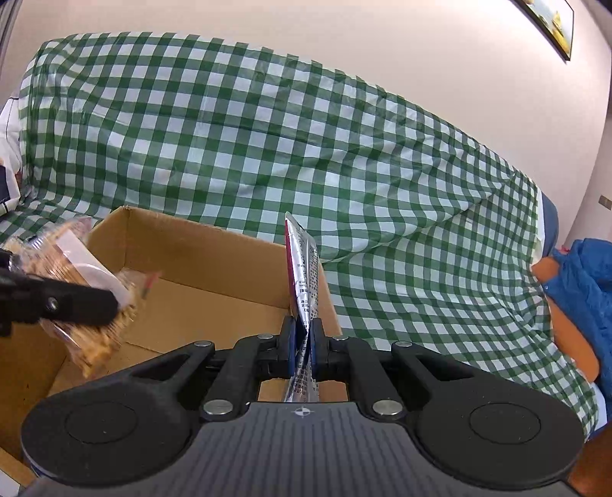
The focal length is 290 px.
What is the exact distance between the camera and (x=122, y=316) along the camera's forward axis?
0.12 meters

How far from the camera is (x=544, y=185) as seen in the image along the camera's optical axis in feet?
3.15

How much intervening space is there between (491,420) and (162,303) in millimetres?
378

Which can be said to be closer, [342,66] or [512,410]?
[512,410]

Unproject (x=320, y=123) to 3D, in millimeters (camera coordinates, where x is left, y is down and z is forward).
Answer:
(-32, -278, 595)

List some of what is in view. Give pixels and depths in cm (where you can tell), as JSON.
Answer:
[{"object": "white pillow", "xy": [9, 161]}, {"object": "box", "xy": [199, 249], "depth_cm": 36.2}, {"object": "biscuit bag", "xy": [99, 337], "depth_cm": 10.3}]

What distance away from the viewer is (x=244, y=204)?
1.907 ft

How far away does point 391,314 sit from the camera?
54.8 cm

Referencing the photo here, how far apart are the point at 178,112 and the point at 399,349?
616 millimetres

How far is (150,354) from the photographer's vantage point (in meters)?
0.27

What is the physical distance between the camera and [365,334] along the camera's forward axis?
46.8 centimetres

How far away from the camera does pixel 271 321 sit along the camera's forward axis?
38.7cm

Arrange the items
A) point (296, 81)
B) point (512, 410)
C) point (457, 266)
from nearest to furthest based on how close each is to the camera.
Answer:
point (512, 410) < point (296, 81) < point (457, 266)

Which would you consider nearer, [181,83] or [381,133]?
[181,83]

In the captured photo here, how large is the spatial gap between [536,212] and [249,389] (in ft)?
4.03

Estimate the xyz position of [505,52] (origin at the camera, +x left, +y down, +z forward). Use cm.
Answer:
(-76.1, -75.5, 69.5)

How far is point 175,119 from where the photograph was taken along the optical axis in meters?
0.52

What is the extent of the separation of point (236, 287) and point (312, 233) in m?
0.21
